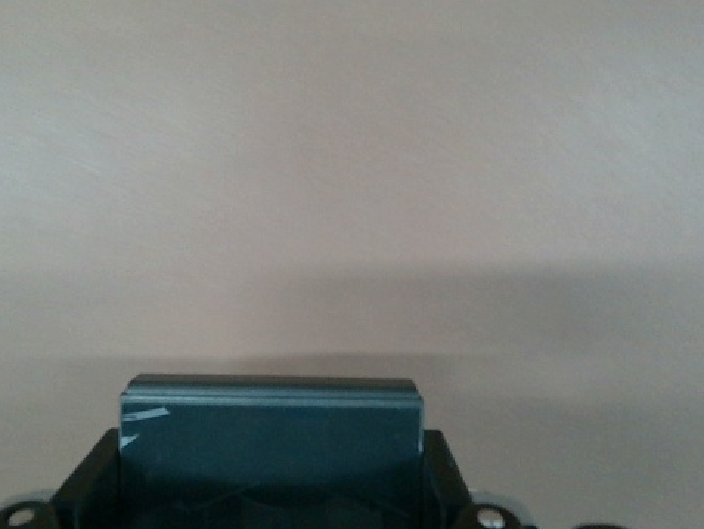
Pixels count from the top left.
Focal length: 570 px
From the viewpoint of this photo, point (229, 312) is 8.5 in away.
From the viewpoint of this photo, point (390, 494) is 5.7 in away.
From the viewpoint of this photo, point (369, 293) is 8.7 in away.
